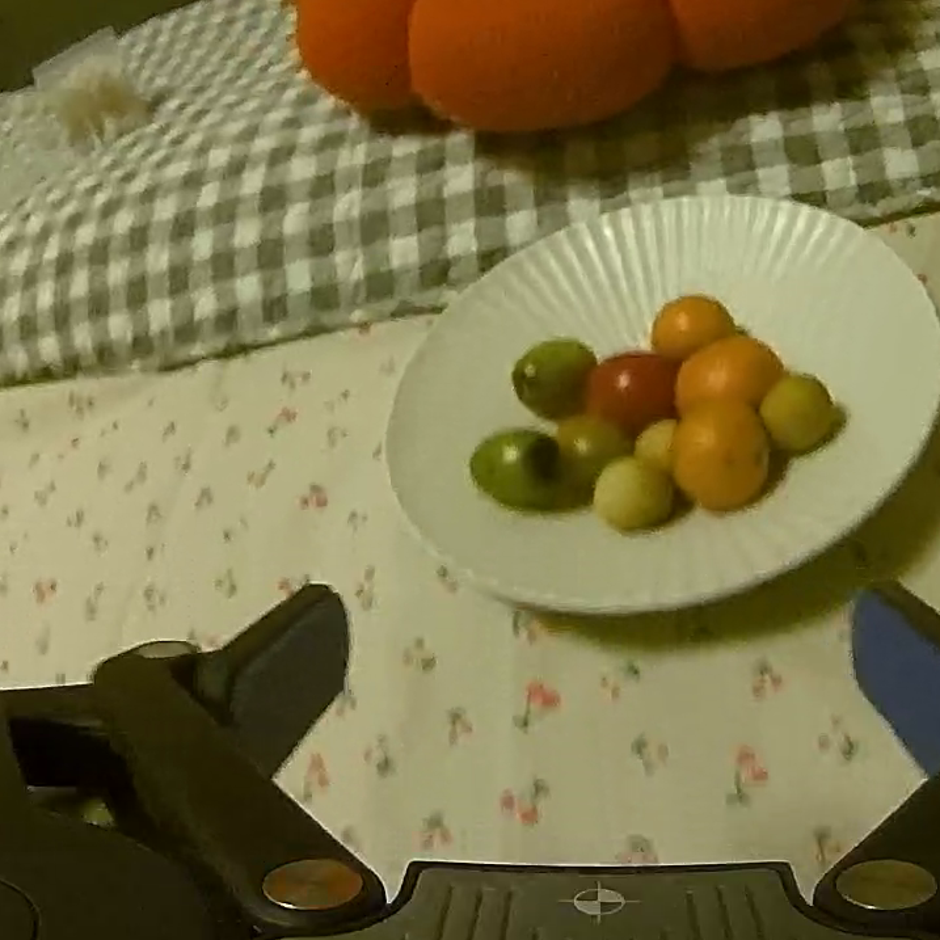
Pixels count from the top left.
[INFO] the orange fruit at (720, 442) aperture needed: 3.2 centimetres
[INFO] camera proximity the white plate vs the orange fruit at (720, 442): the orange fruit
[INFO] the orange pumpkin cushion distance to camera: 42.3 centimetres
